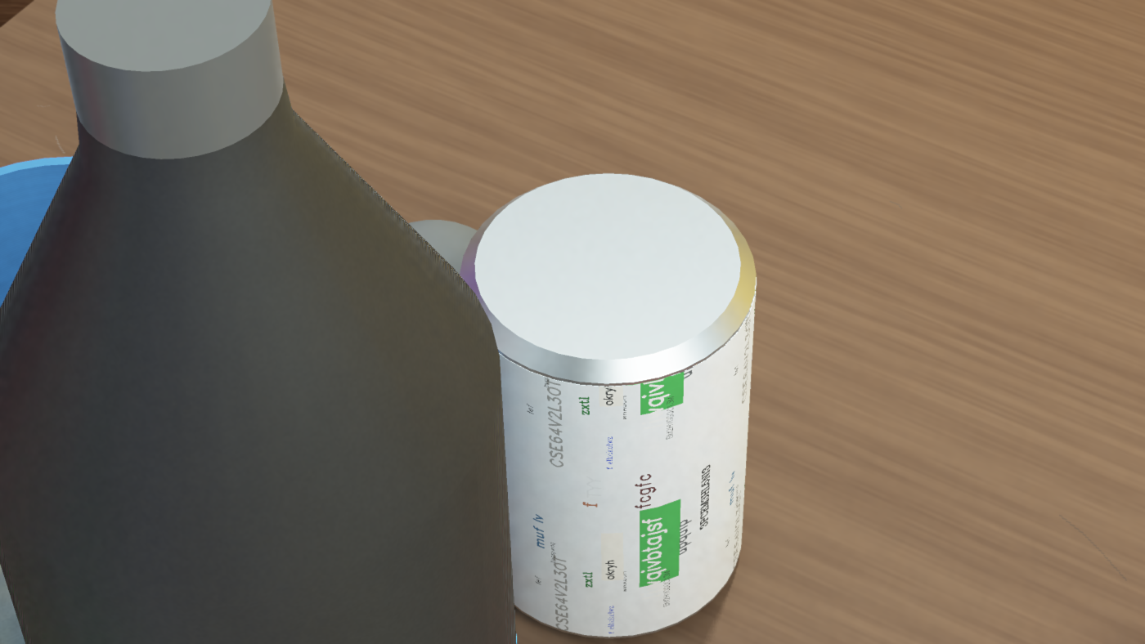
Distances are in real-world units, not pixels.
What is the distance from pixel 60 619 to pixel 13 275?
0.286 metres

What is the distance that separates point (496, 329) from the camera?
21.91 inches

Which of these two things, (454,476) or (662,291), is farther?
(662,291)

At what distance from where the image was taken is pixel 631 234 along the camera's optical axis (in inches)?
22.70

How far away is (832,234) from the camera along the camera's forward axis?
0.734 metres

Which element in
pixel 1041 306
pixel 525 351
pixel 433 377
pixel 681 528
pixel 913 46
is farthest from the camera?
pixel 913 46

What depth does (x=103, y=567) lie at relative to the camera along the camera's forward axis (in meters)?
0.348

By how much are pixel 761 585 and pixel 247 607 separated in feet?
1.006

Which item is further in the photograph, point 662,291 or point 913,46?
point 913,46

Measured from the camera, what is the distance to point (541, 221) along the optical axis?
58.1cm

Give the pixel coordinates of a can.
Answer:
[619, 397]

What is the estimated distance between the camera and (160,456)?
0.340 m

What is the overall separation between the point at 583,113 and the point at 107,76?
1.546 ft

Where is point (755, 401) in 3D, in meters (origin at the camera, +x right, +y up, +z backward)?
(0.055, -0.024, -0.685)

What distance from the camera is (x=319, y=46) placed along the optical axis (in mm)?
805

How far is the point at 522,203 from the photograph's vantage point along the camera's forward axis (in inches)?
23.04

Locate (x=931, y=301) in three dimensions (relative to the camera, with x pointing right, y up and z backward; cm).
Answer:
(11.1, 0.6, -71.3)

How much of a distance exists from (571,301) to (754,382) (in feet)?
0.468
